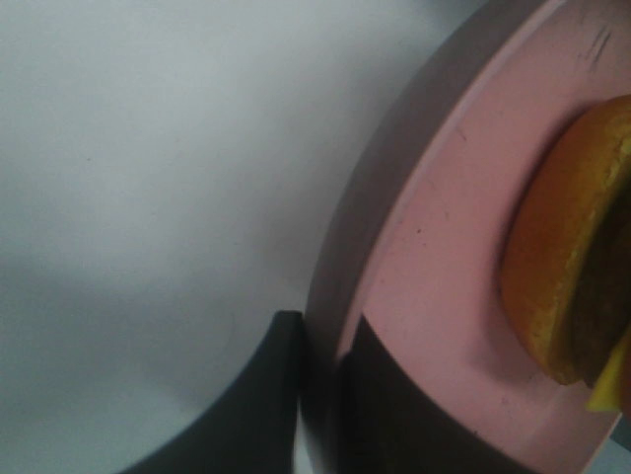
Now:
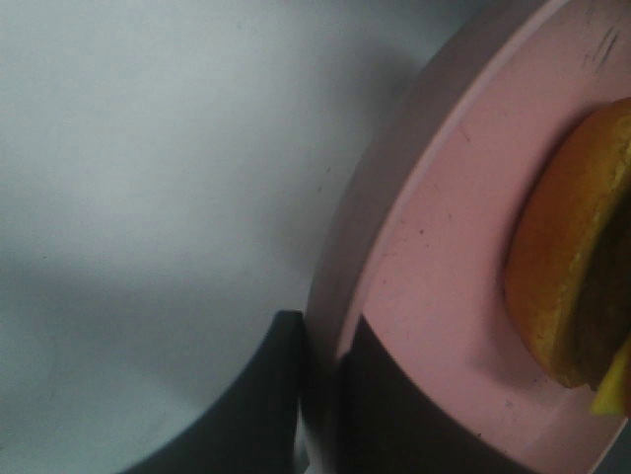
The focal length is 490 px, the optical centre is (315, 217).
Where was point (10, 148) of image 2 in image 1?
[219, 144]
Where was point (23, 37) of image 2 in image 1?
[240, 47]
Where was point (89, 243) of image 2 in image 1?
[264, 229]
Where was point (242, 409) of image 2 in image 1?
on the gripper
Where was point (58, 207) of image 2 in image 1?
[247, 197]
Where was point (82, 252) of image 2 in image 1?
[258, 237]
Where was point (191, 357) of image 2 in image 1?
hidden
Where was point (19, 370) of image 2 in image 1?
[199, 341]
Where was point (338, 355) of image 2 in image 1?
on the gripper
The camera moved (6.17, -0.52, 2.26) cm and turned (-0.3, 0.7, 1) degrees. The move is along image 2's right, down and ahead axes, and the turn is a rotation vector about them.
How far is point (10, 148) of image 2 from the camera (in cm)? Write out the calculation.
Same point in image 1: (219, 144)
Lens distortion: small
Without the rotation = (219, 144) rotated by (0.3, -0.7, -1) degrees = (211, 143)
Parallax in x = 211 − 10 = 201 px
Pixels from centre = 211 − 315 = -104 px
Depth = (focal length × move right − pixels from centre × move ahead) ÷ parallax = (490 × 6.17 − (-104) × 2.26) ÷ 201 = (3023.3 − (-235.04)) ÷ 201 = 3258.34 ÷ 201 = 16.2 cm
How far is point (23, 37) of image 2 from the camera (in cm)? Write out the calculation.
Same point in image 1: (240, 47)
Lens distortion: small
Without the rotation = (240, 47) rotated by (0.3, -0.7, -1) degrees = (231, 45)
Parallax in x = 231 − 23 = 208 px
Pixels from centre = 231 − 315 = -84 px
Depth = (focal length × move right − pixels from centre × move ahead) ÷ parallax = (490 × 6.17 − (-84) × 2.26) ÷ 208 = (3023.3 − (-189.84)) ÷ 208 = 3213.14 ÷ 208 = 15.4 cm
